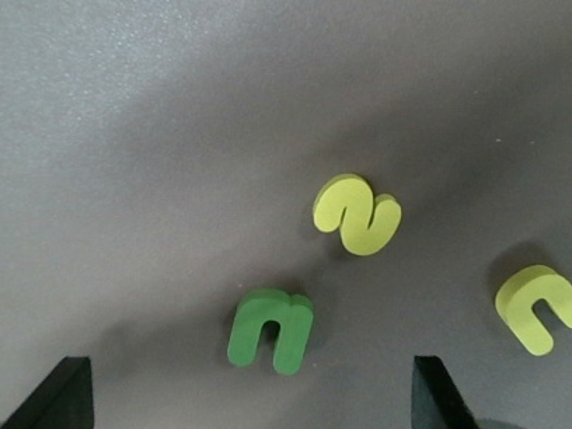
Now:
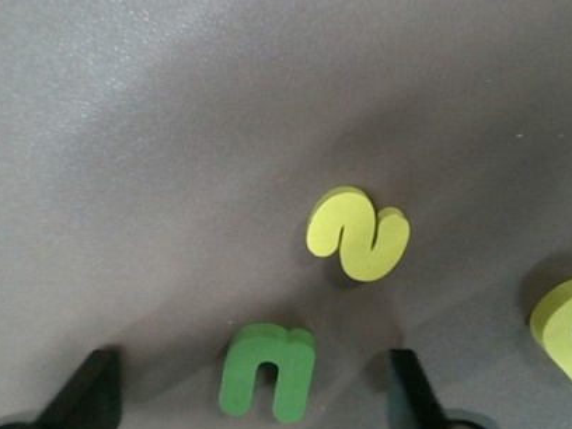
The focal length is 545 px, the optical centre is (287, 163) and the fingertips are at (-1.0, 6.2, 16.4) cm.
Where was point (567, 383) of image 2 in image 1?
[523, 353]
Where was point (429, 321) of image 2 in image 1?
[411, 294]
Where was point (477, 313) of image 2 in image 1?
[452, 289]
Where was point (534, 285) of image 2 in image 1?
[501, 268]
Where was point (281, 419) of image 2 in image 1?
[279, 371]
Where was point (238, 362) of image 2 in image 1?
[246, 320]
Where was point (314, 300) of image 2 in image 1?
[315, 269]
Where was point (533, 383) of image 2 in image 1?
[495, 352]
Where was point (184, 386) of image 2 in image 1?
[196, 340]
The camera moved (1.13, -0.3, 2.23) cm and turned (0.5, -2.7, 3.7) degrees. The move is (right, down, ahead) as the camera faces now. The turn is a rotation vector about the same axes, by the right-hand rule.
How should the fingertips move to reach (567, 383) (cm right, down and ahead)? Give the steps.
Match in image 1: (523, 353)
Lens distortion: small
Corrected for the turn = (523, 353) rotated by (-0.5, 2.7, -3.7) degrees = (567, 346)
Shift in y = 346 - 383 = -37 px
Pixels from centre = 346 - 163 = 183 px
Depth = (focal length * move down - pixels from centre * move ahead) / shift = (545 * (-0.3) - 183 * 2.23) / (-37) = (-163.5 - 408.09) / (-37) = -571.59 / (-37) = 15.4 cm
Right of the camera = (x - centre x) * depth / focal length = (567 - 287) * 15.4 / 545 = 7.9 cm
Down from the camera = (y - centre y) * depth / focal length = (383 - 163) * 15.4 / 545 = 6.2 cm
From the fingertips = (right, down, depth) - fingertips = (7.9, 6.2, 15.4) - (-1.0, 6.2, 16.4) = (8.9, 0.0, -1.0) cm
Between the fingers? no
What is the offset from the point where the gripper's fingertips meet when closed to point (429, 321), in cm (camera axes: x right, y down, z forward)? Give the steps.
Match in image 1: (411, 294)
Lens distortion: small
Corrected for the turn = (411, 294) rotated by (-0.5, 2.7, -3.7) degrees = (447, 291)
Shift in y = 291 - 321 = -30 px
Pixels from centre = 291 - 163 = 128 px
Depth = (focal length * move down - pixels from centre * move ahead) / shift = (545 * (-0.3) - 128 * 2.23) / (-30) = (-163.5 - 285.44) / (-30) = -448.94 / (-30) = 15.0 cm
Right of the camera = (x - centre x) * depth / focal length = (429 - 287) * 15.0 / 545 = 3.9 cm
Down from the camera = (y - centre y) * depth / focal length = (321 - 163) * 15.0 / 545 = 4.3 cm
From the fingertips = (right, down, depth) - fingertips = (3.9, 4.3, 15.0) - (-1.0, 6.2, 16.4) = (4.9, -1.9, -1.4) cm
Between the fingers? no
